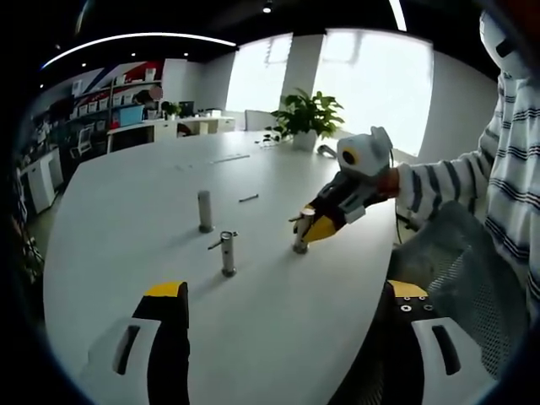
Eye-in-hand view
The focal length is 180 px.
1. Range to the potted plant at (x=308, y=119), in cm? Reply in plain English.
Measured from the camera, the potted plant at (x=308, y=119) is 87.8 cm away.
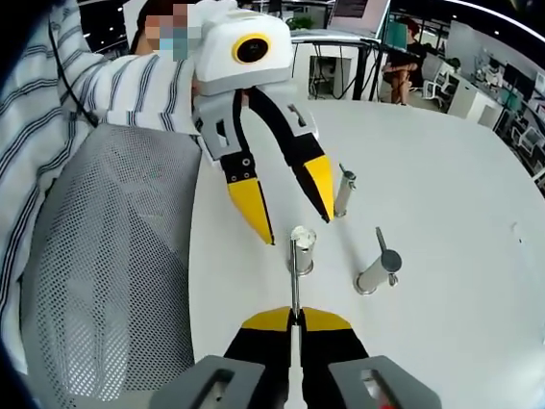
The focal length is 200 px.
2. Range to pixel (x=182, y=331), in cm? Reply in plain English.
Measured from the camera, pixel (x=182, y=331) is 18.7 cm away.
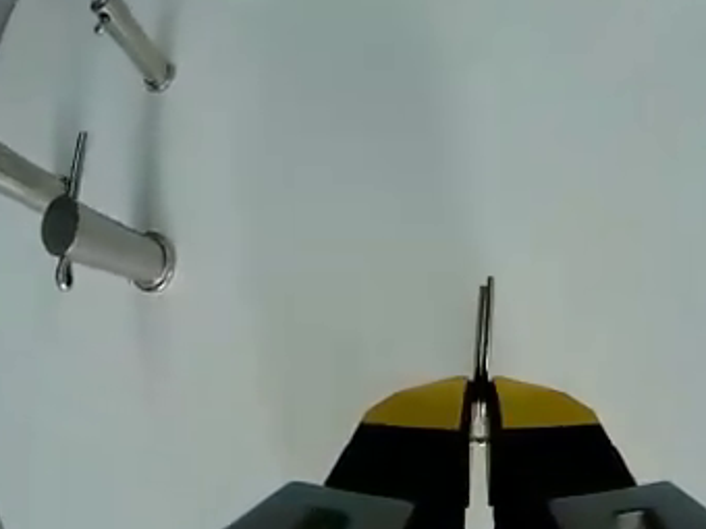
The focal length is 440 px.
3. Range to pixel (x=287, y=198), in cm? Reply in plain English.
Measured from the camera, pixel (x=287, y=198) is 18.2 cm away.
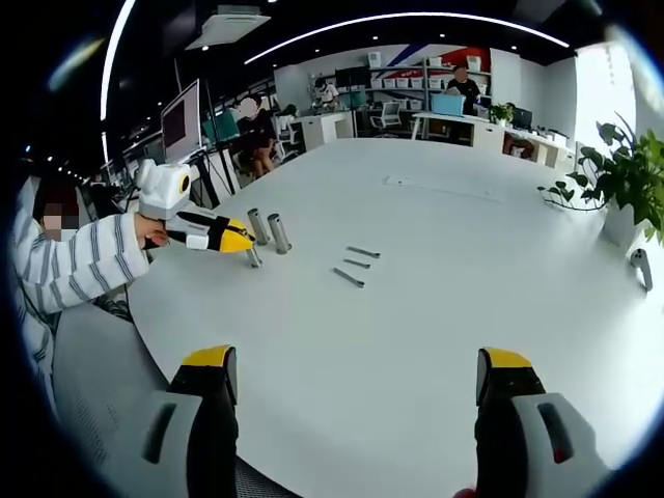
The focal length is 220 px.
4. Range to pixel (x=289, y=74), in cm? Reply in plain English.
Measured from the camera, pixel (x=289, y=74) is 427.3 cm away.
